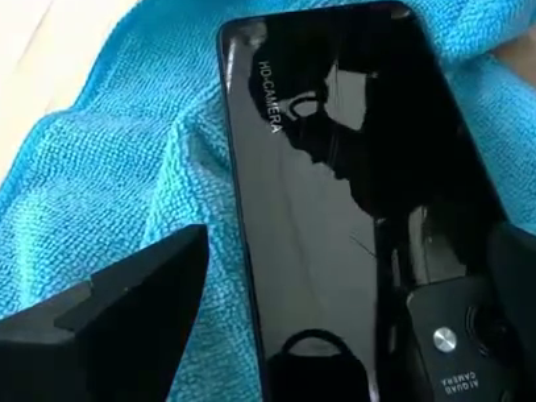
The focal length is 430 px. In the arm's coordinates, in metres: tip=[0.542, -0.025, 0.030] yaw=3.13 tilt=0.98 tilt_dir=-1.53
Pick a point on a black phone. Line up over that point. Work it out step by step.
Black phone: at (333, 165)
Where the gripper would land: (350, 243)
Offset right in the image ≈ -0.003 m
Offset up in the image ≈ 0.023 m
Image right, in the arm's axes = (cos(yaw), sin(yaw)) = (cos(3.13), sin(3.13)) = (-1.000, 0.012)
Image up, in the arm's axes = (-sin(yaw), cos(yaw)) = (-0.012, -1.000)
Move = offset right · image right + offset up · image up = -0.003 · (-1.000, 0.012) + 0.023 · (-0.012, -1.000) = (0.003, -0.023) m
Goal = tip + move = (0.542, -0.025) + (0.003, -0.023) = (0.545, -0.048) m
Distance to move = √(0.003² + (-0.023)²) = 0.023 m
Lined up before the move (within 0.02 m)? 0.023 ≥ 0.02, so no
